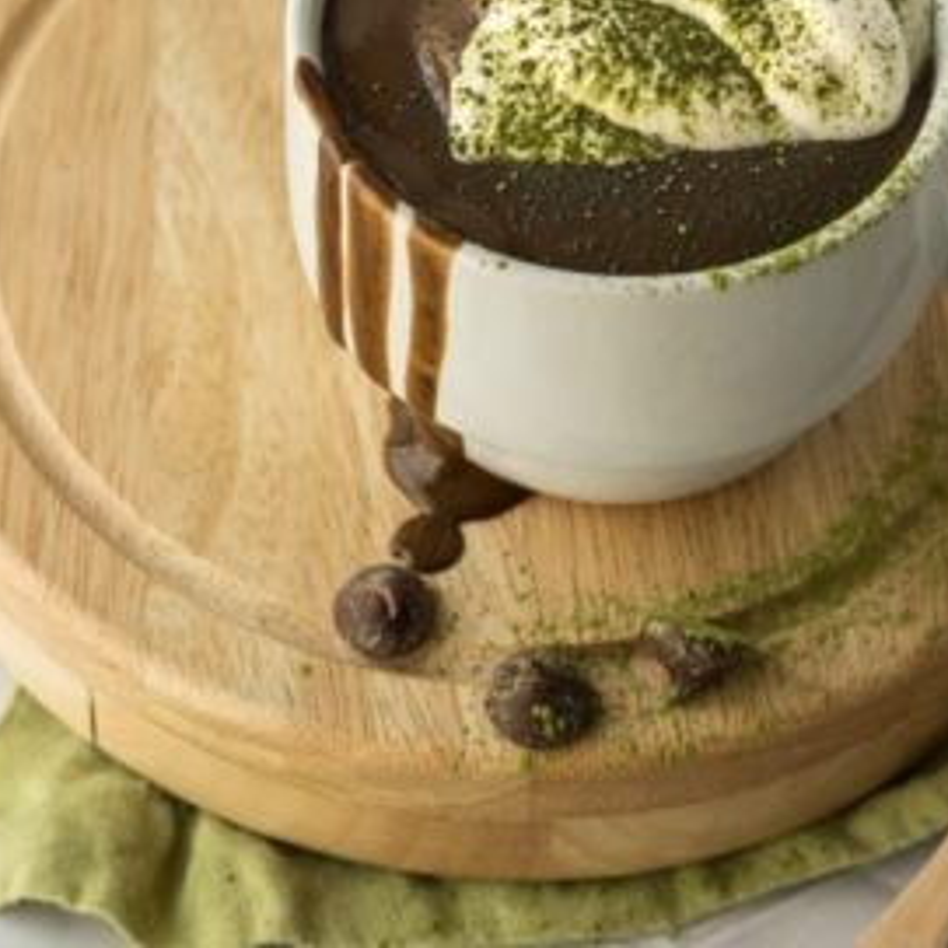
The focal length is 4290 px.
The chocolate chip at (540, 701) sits 58.0 cm from the camera.
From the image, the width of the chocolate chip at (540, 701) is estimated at 1.5 cm.
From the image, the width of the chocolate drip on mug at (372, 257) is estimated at 1.9 cm.
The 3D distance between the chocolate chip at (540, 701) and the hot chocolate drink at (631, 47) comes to 9.1 cm.
